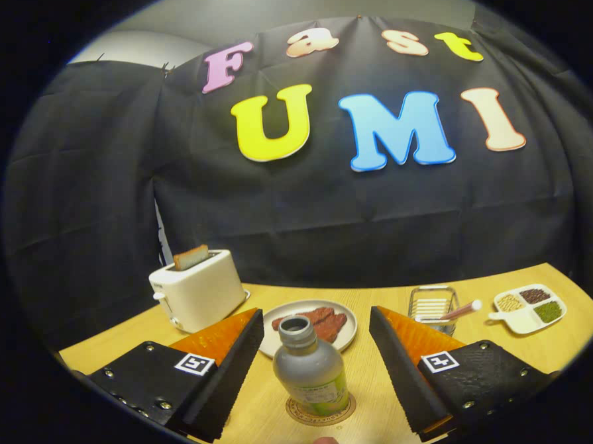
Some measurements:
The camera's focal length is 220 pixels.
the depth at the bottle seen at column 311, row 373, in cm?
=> Approximately 12.6 cm.
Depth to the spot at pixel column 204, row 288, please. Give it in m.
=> Approximately 0.437 m.
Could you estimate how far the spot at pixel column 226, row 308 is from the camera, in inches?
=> Approximately 18.8 in.
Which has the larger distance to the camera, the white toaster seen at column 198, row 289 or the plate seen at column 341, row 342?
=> The white toaster.
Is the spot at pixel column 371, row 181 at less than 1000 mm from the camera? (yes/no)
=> Yes.
